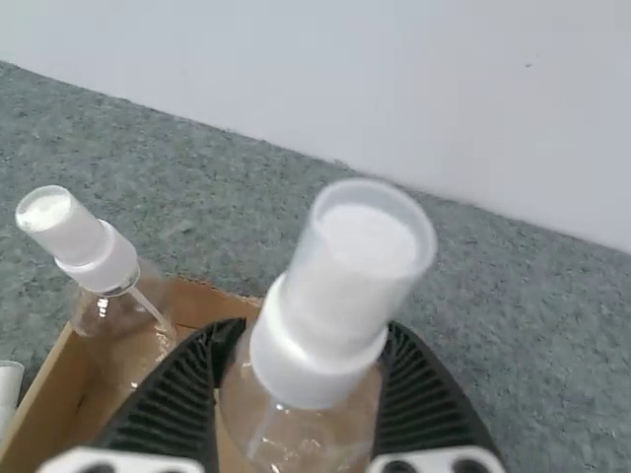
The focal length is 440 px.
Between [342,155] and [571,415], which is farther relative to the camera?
[342,155]

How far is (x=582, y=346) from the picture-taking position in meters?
0.402

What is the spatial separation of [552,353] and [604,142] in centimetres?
19.9

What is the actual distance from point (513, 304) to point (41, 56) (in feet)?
1.835

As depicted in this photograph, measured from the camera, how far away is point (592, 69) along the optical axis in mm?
359

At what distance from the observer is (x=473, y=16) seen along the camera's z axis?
1.138 ft

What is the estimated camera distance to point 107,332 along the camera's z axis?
0.781 ft

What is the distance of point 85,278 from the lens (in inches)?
7.91

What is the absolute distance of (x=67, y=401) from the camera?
0.273 meters

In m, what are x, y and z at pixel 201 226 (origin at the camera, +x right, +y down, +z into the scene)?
(-0.114, -0.011, 0.414)

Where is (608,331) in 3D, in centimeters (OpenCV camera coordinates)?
(26.8, 8.9, 42.0)

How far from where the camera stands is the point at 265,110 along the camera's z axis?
18.96 inches

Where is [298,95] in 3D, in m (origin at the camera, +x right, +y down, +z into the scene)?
(-0.027, -0.145, 0.454)

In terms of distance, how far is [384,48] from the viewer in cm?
38.6

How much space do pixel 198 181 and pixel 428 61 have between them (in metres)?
0.243

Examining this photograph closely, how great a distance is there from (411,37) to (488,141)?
135 mm

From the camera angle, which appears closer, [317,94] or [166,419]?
[166,419]

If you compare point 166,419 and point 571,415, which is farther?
point 571,415

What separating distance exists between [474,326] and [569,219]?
0.649 feet

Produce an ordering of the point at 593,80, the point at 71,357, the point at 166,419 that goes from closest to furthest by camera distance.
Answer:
the point at 166,419 < the point at 71,357 < the point at 593,80

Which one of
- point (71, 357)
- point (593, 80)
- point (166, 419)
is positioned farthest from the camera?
point (593, 80)

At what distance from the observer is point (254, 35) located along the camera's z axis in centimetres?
40.7

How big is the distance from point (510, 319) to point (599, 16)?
10.02 inches
